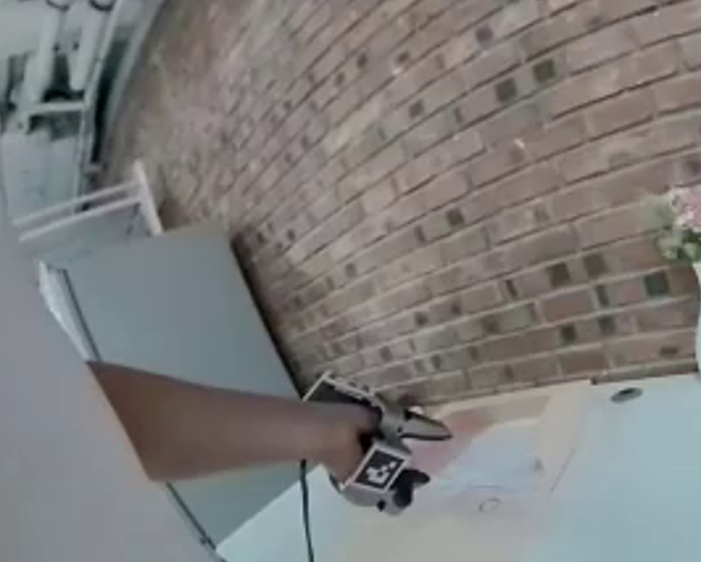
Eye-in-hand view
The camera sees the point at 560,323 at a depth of 766 millimeters.
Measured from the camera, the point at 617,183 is 634 millimeters away.
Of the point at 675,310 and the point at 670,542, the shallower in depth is the point at 670,542.
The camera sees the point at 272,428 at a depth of 394 millimeters.
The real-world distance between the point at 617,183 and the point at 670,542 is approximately 624 millimeters.
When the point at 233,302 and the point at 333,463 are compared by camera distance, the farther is the point at 233,302.
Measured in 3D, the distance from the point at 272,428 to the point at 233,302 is 1180 millimeters.
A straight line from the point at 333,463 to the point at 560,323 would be 586 millimeters long.
